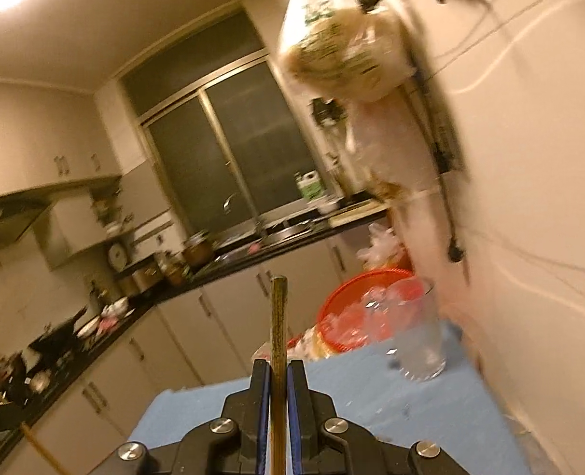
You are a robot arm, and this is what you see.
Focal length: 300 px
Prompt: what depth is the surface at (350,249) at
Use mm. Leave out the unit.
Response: 1440

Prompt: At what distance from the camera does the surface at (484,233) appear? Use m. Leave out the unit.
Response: 0.455

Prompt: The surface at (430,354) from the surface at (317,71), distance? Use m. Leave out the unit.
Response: 0.500

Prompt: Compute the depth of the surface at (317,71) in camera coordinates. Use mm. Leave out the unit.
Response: 467

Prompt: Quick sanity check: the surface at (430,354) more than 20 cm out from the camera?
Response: Yes.

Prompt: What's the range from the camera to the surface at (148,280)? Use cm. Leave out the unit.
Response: 158.5

